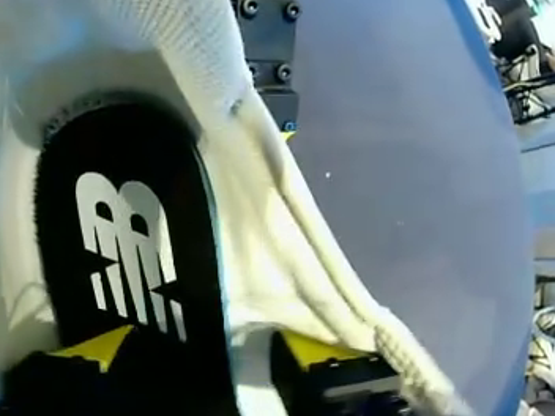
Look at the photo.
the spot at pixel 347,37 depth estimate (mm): 198
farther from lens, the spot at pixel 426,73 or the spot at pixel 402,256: spot at pixel 426,73
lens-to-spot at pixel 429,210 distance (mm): 214
